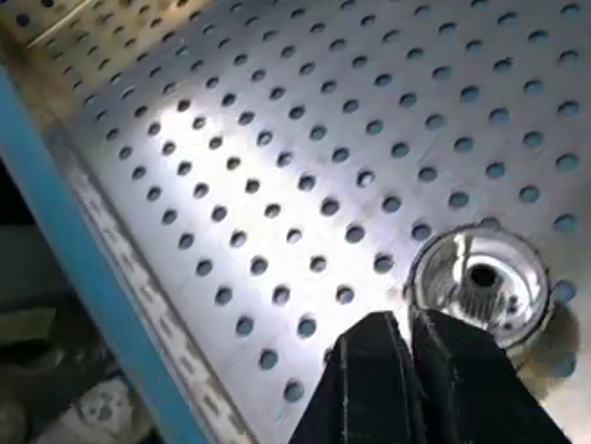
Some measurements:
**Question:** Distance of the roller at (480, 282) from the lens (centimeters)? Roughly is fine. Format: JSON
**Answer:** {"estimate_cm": 18}

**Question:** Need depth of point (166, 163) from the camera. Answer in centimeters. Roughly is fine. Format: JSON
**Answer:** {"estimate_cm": 29}

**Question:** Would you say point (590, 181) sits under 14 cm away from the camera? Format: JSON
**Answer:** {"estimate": false}

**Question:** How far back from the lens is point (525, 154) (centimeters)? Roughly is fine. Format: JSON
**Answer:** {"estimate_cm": 23}

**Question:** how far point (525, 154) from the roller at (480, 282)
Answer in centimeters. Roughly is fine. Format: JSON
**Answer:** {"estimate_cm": 7}

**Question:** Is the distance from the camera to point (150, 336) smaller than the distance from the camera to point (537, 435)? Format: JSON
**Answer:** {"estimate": false}

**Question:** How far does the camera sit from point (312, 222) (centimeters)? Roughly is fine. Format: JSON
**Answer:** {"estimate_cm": 25}

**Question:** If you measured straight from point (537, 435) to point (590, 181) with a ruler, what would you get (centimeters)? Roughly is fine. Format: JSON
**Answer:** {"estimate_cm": 17}

